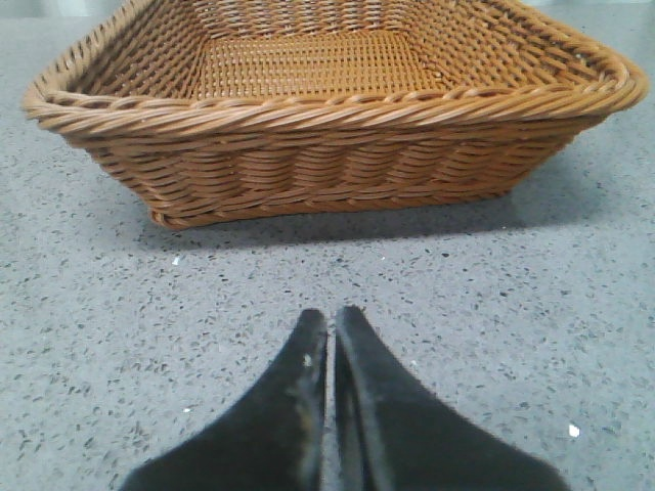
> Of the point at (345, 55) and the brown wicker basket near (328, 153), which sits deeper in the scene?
The point at (345, 55), by depth.
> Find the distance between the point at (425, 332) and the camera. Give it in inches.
About 7.0 inches.
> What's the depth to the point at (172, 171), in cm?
The point at (172, 171) sits about 20.2 centimetres away.
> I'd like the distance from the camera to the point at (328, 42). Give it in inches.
17.0 inches, roughly.
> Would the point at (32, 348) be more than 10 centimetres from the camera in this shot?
yes
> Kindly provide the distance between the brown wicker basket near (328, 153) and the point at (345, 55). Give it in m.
Around 0.227 metres.
